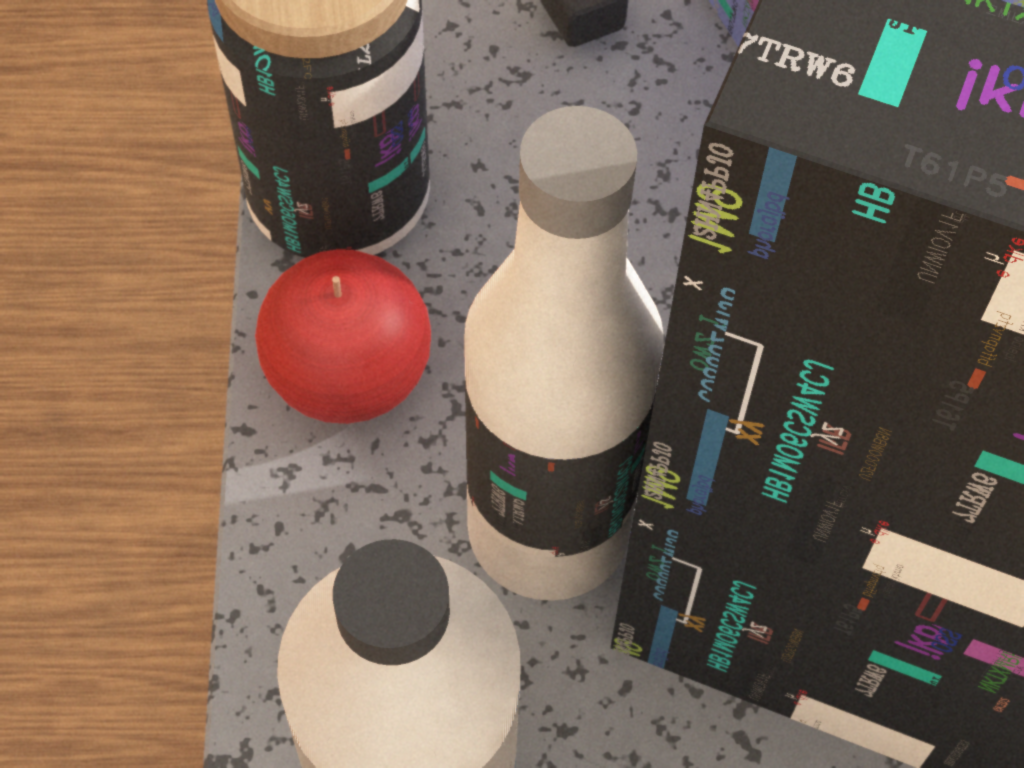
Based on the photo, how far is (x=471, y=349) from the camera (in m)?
0.533

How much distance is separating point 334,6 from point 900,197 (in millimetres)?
284

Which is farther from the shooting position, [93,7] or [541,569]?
[93,7]

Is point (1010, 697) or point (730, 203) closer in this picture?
point (730, 203)

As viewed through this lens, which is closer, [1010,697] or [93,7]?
[1010,697]

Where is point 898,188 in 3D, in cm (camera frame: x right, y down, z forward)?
(7.8, -3.9, 36.1)

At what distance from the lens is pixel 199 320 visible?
167.9cm

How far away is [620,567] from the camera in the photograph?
0.653 meters

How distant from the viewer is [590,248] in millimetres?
472

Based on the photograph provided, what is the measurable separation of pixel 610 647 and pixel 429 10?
0.300 meters

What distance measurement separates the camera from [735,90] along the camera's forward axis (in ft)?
1.218

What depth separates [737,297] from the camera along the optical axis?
41.6 cm

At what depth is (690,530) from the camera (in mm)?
531

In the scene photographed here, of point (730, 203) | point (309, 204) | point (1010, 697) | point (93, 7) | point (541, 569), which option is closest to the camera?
point (730, 203)

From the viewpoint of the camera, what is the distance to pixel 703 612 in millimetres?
578

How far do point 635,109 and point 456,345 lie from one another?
0.136 meters

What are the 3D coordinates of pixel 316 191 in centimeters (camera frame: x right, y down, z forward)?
(-7.2, -7.1, 66.5)

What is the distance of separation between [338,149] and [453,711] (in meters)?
0.239

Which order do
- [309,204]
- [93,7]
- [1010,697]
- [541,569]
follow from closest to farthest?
[1010,697], [541,569], [309,204], [93,7]

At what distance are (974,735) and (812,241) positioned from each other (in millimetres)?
251

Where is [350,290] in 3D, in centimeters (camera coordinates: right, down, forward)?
(-5.7, -3.3, 63.8)

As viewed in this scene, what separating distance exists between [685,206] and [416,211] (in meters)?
0.110

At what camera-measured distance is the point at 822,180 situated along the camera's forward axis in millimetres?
368
